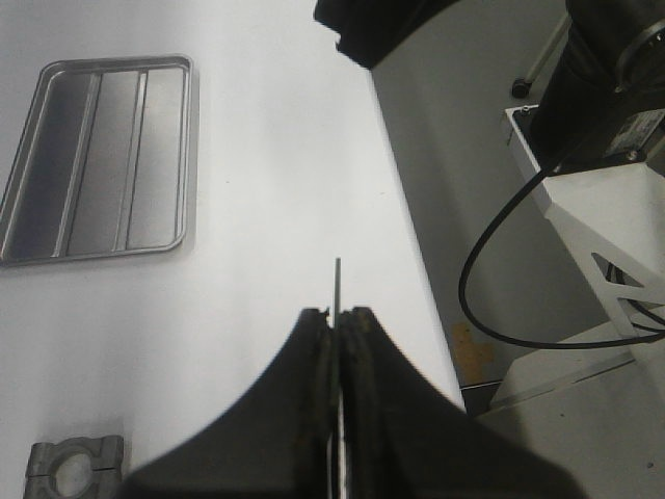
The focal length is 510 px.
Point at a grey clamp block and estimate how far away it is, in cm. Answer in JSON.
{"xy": [105, 451], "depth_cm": 30.5}
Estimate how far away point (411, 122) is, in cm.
169.2
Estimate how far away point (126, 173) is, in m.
0.442
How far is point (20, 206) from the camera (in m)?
0.418
